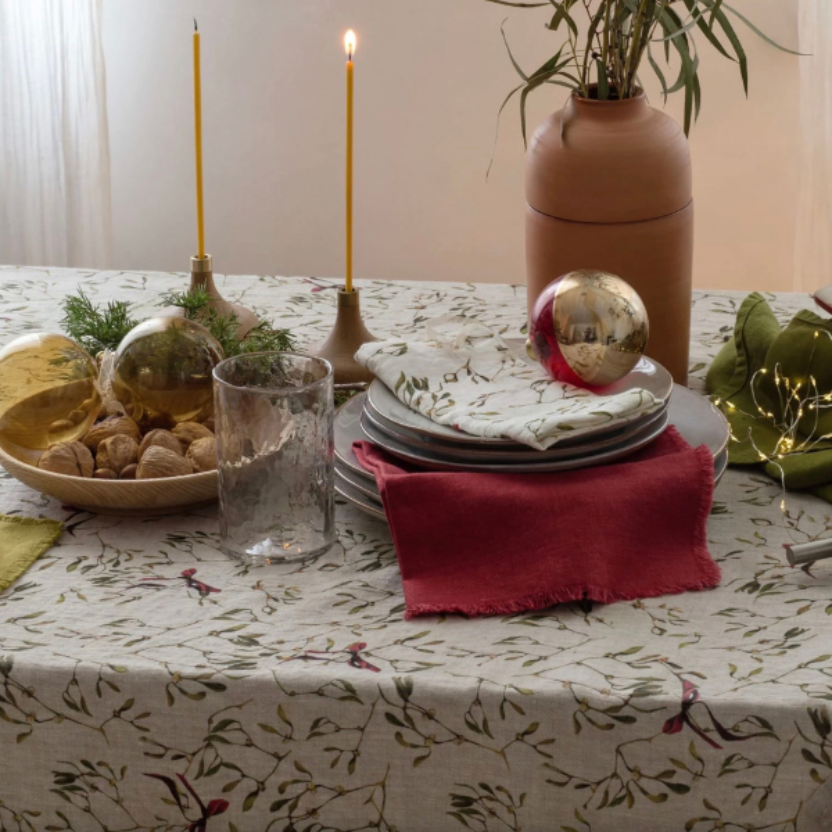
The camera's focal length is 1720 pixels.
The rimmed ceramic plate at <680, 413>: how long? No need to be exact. 0.3 meters
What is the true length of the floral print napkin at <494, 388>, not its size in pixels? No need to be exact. 0.2 meters
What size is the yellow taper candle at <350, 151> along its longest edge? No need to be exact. 0.2 meters
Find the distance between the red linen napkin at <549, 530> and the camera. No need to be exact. 1.1 meters
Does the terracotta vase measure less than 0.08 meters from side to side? No
